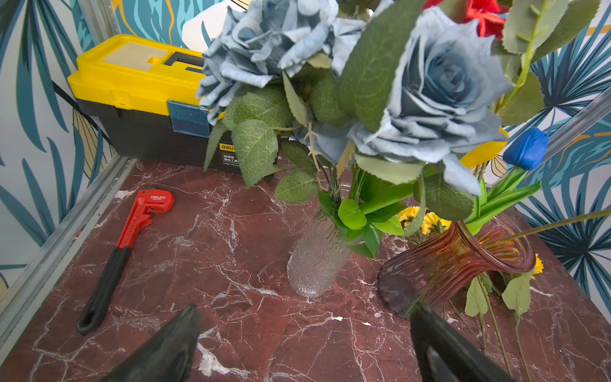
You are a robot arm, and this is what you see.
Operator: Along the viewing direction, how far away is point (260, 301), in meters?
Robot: About 0.349 m.
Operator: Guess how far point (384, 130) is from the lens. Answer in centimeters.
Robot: About 9.3 cm.
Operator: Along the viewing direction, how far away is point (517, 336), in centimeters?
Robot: About 42.5 cm.
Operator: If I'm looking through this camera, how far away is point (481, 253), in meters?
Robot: About 0.247 m.
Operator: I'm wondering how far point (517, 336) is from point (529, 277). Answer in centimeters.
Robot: About 11.7 cm.
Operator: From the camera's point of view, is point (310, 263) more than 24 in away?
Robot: No.
